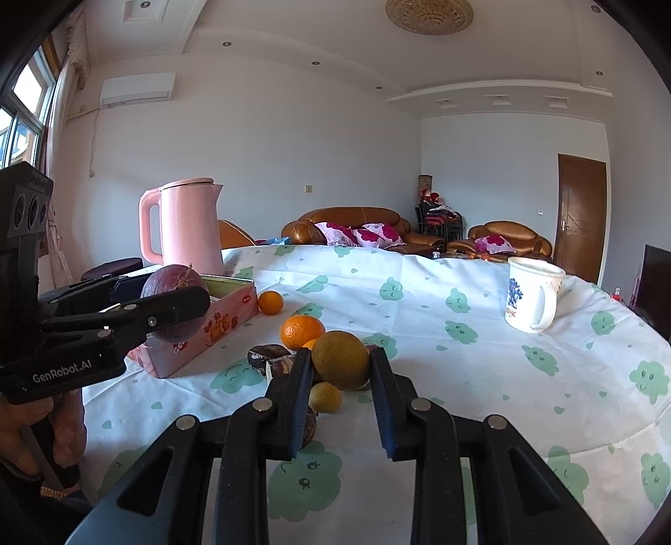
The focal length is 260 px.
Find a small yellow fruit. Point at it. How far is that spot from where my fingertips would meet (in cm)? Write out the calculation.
Where the fingertips would meet: pixel (340, 359), depth ≈ 12.9 cm
Small yellow fruit: pixel (341, 362), depth ≈ 10.5 cm
Ahead = object depth - fingertip depth = 10.5 - 12.9 = -2.4 cm
Right of the fingertips ≈ 0.0 cm
Down from the fingertips ≈ -0.5 cm
Straight-line distance = √(ahead² + right² + down²) = √((-2.4)² + 0.0² + (-0.5)²) = 2.5 cm
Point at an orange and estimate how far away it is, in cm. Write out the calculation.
Position in the image: (297, 330)
Edge pixels: (281, 340), (317, 319)
Size in pixels = √((317 - 281)² + (340 - 319)²) = 42 px
Real size ≈ 4.5 cm
Depth = focal length × real size / size in pixels = 260 × 4.5 / 42 = 27.9 cm
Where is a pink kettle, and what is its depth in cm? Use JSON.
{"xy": [187, 203], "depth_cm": 42.3}
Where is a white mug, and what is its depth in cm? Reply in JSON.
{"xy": [534, 282], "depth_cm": 27.8}
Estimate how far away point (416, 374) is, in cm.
23.6
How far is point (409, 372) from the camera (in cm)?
23.9
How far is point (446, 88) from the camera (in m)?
2.70
